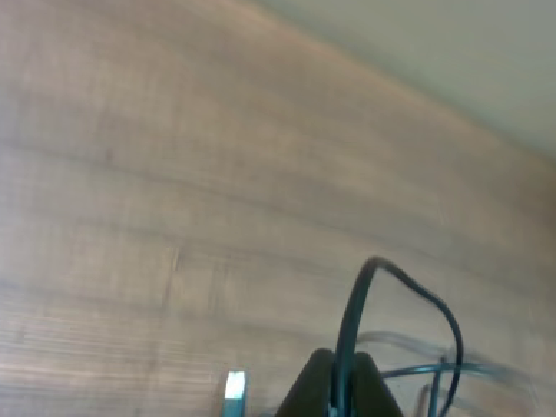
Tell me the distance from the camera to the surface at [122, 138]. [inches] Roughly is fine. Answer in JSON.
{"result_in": 14}
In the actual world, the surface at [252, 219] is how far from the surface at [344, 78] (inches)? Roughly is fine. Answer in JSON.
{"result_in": 9}
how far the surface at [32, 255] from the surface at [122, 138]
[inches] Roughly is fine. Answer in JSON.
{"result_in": 4}
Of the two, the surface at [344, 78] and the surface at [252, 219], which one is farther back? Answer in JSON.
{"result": "surface at [344, 78]"}
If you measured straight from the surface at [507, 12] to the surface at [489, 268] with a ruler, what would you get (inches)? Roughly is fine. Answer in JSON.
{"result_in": 11}
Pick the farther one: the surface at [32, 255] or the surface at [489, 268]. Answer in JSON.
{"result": "surface at [489, 268]"}
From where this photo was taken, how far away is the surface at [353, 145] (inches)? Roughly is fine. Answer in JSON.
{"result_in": 19}
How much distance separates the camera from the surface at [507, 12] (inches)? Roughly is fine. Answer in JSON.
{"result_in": 19}
